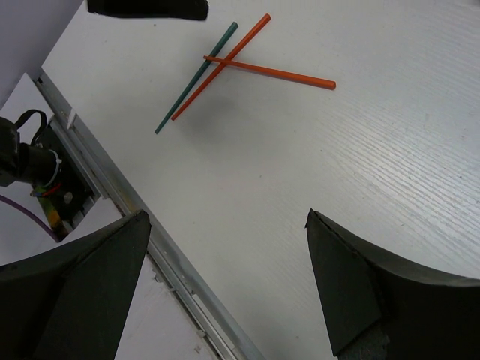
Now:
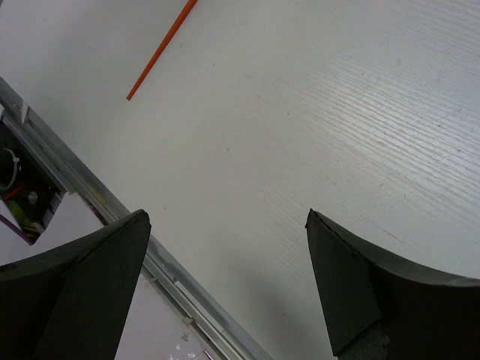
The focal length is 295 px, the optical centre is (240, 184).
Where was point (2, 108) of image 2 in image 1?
[52, 113]
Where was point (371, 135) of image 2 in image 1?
[397, 178]
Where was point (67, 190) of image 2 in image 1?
[101, 195]
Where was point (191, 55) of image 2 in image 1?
[236, 88]
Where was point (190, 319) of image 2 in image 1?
[203, 333]
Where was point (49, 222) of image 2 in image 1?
[79, 223]
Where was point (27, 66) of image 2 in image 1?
[81, 79]
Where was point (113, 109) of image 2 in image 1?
[156, 126]
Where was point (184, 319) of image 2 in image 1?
[198, 331]
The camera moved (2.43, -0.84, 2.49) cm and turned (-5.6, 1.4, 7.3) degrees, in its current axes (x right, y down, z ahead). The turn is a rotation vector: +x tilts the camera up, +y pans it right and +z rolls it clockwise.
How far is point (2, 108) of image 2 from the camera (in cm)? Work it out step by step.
Same point in image 1: (52, 113)
Lens distortion: small
Corrected for the turn = (52, 113) rotated by (5.6, -1.4, -7.3) degrees = (27, 107)
Disparity in x = 27 - 2 = 25 px
Pixels from centre = 27 - 240 = -213 px
Depth = (focal length · move right - pixels from centre · move ahead) / disparity = (295 · 2.43 - (-213) · 2.49) / 25 = (716.85 - (-530.37)) / 25 = 1247.22 / 25 = 49.9 cm
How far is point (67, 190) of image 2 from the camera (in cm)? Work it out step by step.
Same point in image 1: (101, 195)
Lens distortion: small
Corrected for the turn = (101, 195) rotated by (5.6, -1.4, -7.3) degrees = (93, 184)
Disparity in x = 93 - 67 = 26 px
Pixels from centre = 93 - 240 = -147 px
Depth = (focal length · move right - pixels from centre · move ahead) / disparity = (295 · 2.43 - (-147) · 2.49) / 26 = (716.85 - (-366.03)) / 26 = 1082.88 / 26 = 41.6 cm
